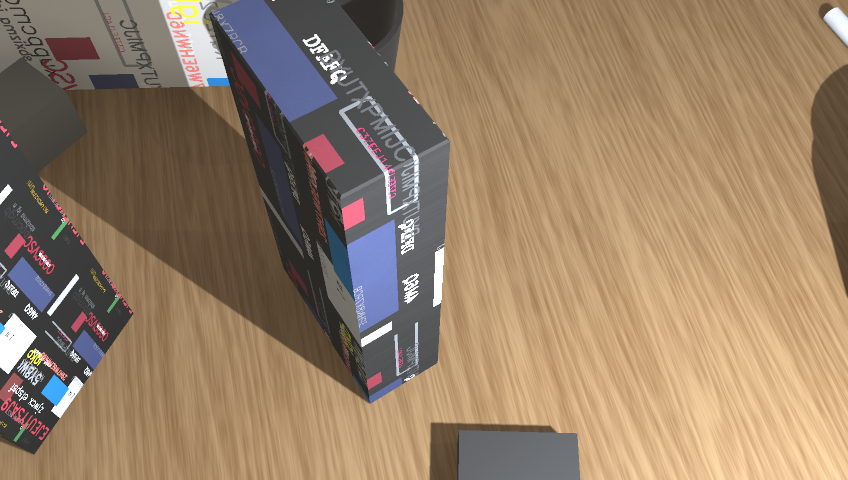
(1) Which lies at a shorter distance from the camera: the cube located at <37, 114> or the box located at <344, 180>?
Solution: Of the cube located at <37, 114> and the box located at <344, 180>, the lower depth value goes to the box.
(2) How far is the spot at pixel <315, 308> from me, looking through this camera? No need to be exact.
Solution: The camera sees the spot at pixel <315, 308> at a depth of 41cm.
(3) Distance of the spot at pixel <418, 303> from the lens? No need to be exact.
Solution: The picture puts the spot at pixel <418, 303> at a depth of 34cm.
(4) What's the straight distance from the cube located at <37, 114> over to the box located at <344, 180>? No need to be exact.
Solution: Measured in 3D, the distance from the cube located at <37, 114> to the box located at <344, 180> is 27cm.
